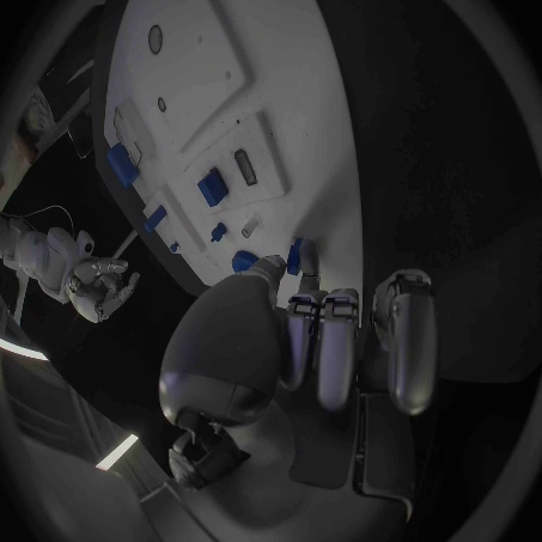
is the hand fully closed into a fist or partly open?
partly open, fingers curled
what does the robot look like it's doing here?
picking up or sorting small parts
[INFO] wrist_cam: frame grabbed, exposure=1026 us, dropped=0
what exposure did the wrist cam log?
1026 us
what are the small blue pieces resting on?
the white table and the boards on it
Say the depth of the spot at pixel [271, 215].
Roughly 14.6 cm
the depth at the small blue peg at pixel [294, 256]?
Roughly 13.3 cm
As seen in the photo, which lies farther from the camera: the spot at pixel [178, 263] or the spot at pixel [168, 221]?
The spot at pixel [178, 263]
Compute the depth of the spot at pixel [304, 147] in camera coordinates.
Roughly 9.2 cm
